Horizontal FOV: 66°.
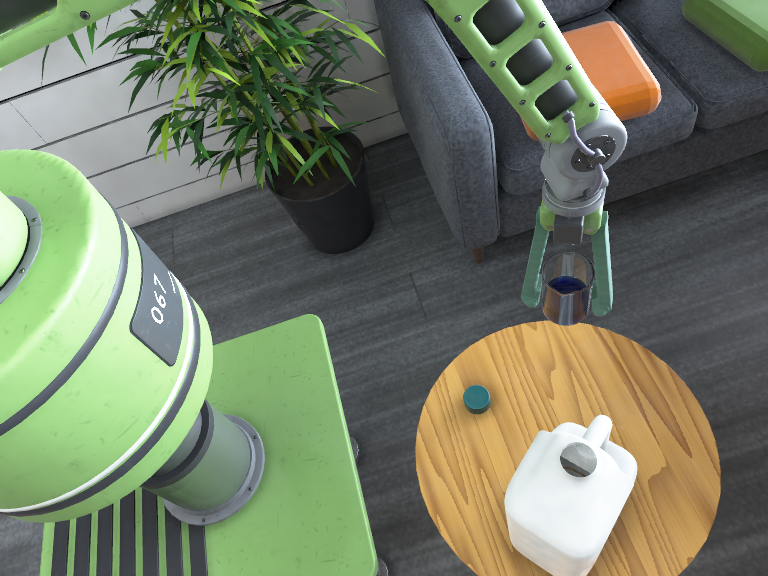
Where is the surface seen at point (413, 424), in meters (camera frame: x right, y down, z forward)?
(0.079, 0.363, 1.584)

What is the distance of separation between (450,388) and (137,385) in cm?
60.2

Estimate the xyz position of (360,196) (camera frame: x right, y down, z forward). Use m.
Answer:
(-0.071, -0.276, 1.793)

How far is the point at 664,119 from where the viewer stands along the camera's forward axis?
1.440m

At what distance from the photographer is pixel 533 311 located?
1694 millimetres

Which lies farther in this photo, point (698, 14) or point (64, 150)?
point (64, 150)

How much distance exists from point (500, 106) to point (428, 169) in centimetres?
27.2

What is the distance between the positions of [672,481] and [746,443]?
2.042 feet

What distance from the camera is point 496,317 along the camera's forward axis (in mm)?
1708

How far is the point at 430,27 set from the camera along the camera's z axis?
152.9cm

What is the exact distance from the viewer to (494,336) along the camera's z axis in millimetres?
1117

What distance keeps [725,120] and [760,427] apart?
74.8 cm

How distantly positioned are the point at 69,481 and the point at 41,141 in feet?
5.264

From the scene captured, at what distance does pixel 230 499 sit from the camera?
39.73 inches

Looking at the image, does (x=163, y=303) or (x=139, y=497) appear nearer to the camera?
(x=163, y=303)

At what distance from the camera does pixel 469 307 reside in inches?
68.69

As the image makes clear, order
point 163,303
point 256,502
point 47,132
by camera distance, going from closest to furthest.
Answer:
1. point 163,303
2. point 256,502
3. point 47,132

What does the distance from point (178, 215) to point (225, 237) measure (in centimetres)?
25.2

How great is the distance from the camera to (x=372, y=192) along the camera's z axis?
2079mm

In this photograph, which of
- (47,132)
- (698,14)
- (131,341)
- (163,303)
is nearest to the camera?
(131,341)

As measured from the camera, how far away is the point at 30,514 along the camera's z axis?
2.112 feet

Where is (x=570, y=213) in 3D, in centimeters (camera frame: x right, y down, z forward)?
(21.1, -8.4, 67.3)

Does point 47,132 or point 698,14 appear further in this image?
point 47,132
